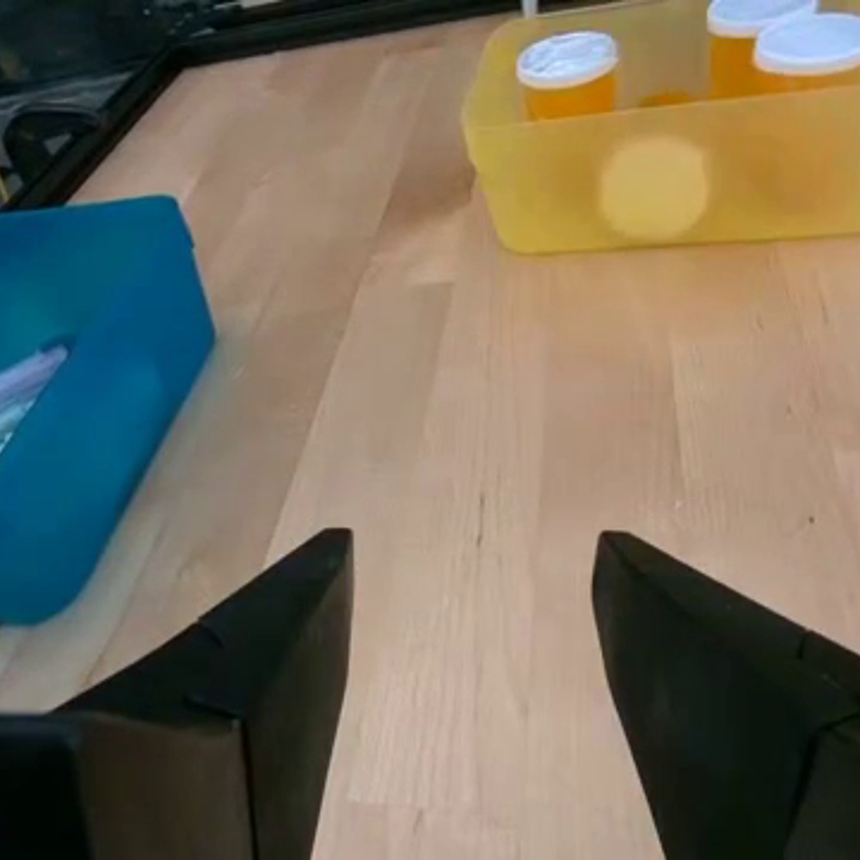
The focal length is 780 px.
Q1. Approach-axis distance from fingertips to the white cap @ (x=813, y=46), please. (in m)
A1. 0.256 m

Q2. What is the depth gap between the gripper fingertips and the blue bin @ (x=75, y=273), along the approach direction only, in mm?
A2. 287 mm

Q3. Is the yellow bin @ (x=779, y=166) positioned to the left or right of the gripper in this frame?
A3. Right

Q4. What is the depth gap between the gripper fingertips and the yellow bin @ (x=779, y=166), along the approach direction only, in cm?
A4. 23.6 cm

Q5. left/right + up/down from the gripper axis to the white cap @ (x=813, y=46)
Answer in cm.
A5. 15.6 cm to the right, 9.9 cm up

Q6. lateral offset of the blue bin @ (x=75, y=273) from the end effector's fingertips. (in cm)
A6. 17.5 cm to the left

